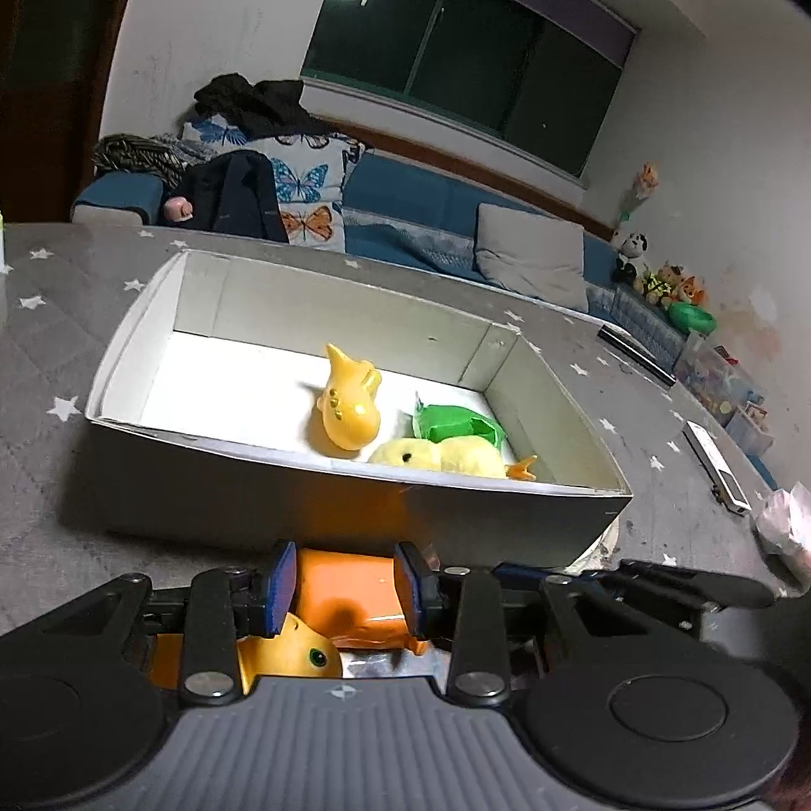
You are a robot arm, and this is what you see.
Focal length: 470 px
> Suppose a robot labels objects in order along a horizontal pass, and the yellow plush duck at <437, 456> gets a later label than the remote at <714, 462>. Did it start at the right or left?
right
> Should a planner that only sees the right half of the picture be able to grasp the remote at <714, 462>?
yes
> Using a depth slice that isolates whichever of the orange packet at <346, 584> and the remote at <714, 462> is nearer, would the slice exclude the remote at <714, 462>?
yes
